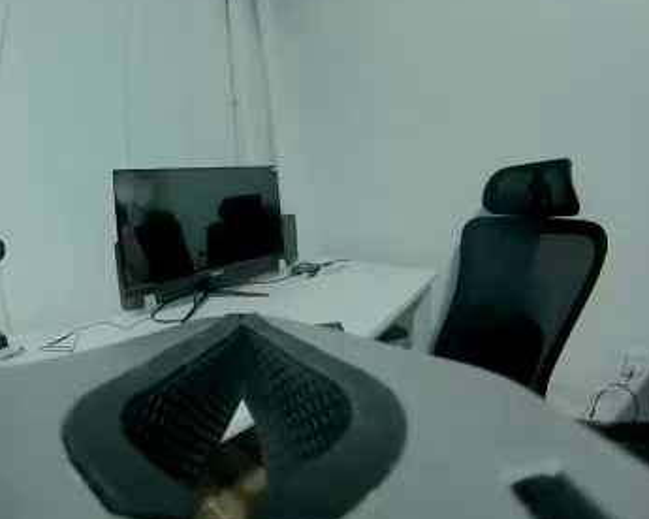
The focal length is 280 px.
Q1. What's the distance to the spot at pixel (66, 213) from the camera position?
(A) 1195 mm
(B) 2131 mm
(C) 670 mm
(D) 376 mm
A1. C

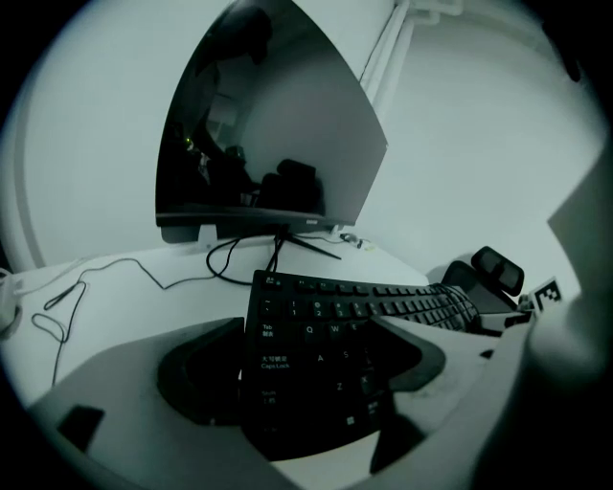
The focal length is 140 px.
Q2. What's the distance to the spot at pixel (390, 241) from the camera position?
(A) 884 mm
(B) 1370 mm
A2. A

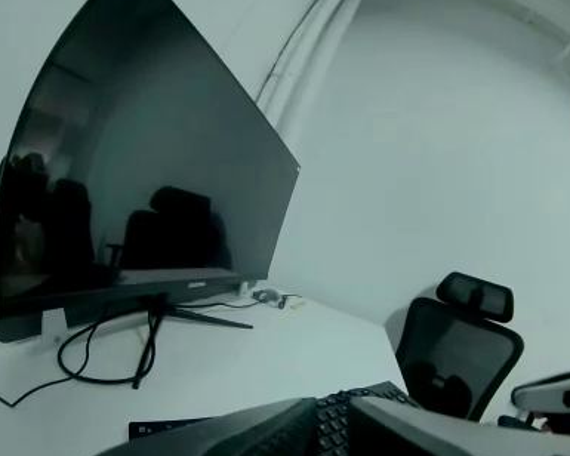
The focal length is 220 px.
Q3. What's the distance to the spot at pixel (370, 299) from the camera position?
(A) 4605 mm
(B) 1637 mm
(C) 976 mm
(D) 2745 mm
A3. C

